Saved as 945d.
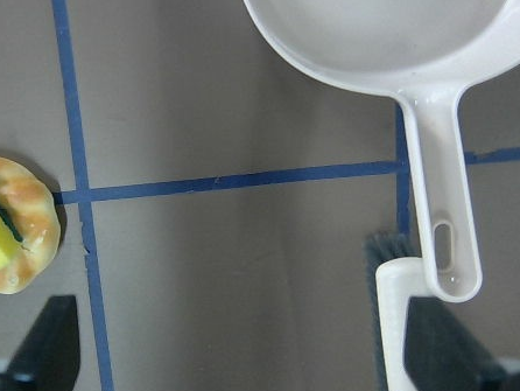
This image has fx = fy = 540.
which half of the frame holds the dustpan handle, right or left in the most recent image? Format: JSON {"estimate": "right"}
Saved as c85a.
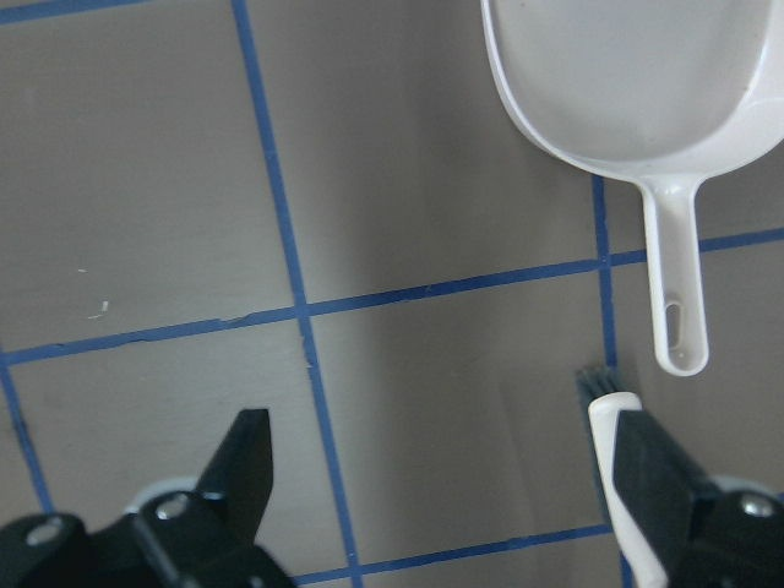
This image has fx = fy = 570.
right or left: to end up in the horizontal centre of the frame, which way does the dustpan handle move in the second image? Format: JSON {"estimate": "left"}
